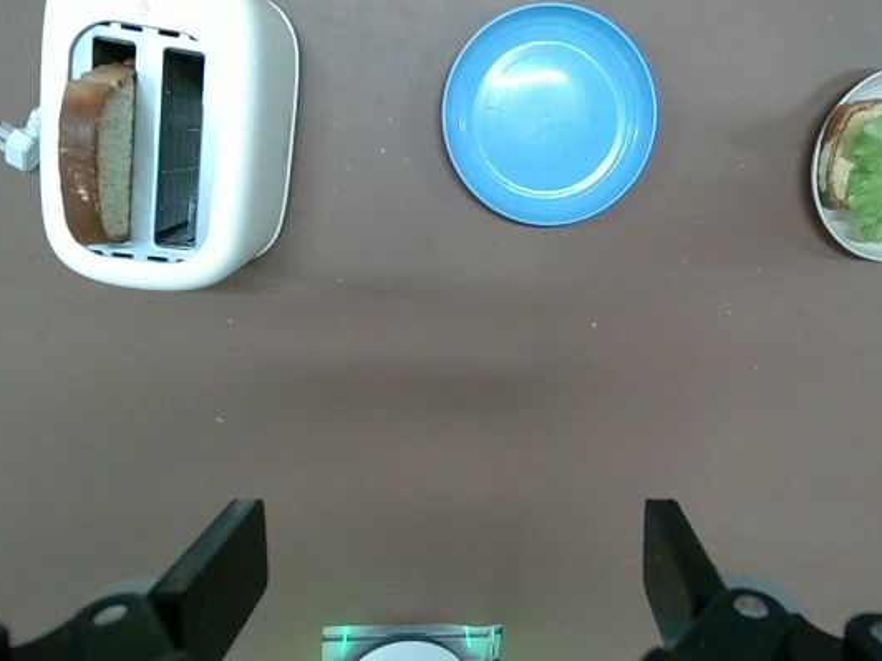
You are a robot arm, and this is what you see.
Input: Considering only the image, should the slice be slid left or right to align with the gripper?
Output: Right
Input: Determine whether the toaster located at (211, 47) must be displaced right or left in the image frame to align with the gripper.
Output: Right
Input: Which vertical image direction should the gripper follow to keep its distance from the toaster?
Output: Down
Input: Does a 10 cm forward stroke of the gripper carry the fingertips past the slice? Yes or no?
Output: No
